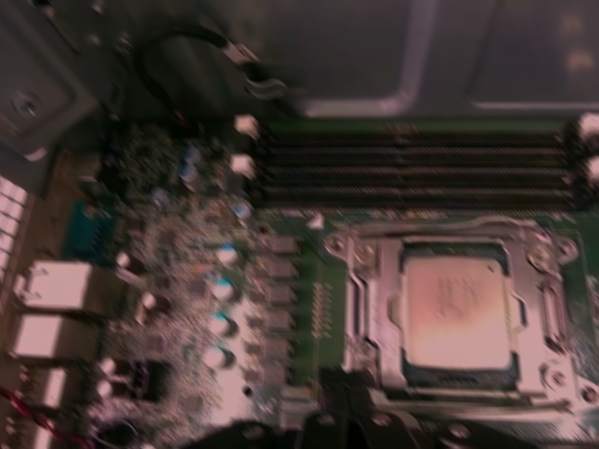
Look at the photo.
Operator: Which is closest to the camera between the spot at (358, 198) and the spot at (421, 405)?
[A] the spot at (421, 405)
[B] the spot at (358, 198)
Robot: [A]
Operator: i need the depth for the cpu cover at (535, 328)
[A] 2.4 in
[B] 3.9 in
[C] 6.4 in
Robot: [C]
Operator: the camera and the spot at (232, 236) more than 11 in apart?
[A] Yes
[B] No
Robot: [B]
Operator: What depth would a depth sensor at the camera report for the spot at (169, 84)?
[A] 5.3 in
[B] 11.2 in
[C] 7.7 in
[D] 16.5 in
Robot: [C]
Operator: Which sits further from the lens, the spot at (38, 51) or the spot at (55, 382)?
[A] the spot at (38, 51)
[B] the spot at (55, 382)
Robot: [B]
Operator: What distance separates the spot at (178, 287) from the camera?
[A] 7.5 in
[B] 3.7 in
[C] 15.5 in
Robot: [A]
